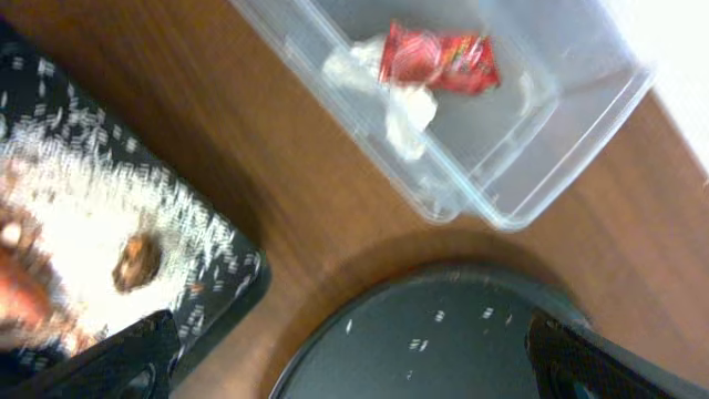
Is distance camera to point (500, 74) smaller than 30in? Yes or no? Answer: yes
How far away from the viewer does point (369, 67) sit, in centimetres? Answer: 28.7
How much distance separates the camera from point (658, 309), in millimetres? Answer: 399
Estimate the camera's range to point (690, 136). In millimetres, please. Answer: 403
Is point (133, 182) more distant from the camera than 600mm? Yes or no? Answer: no
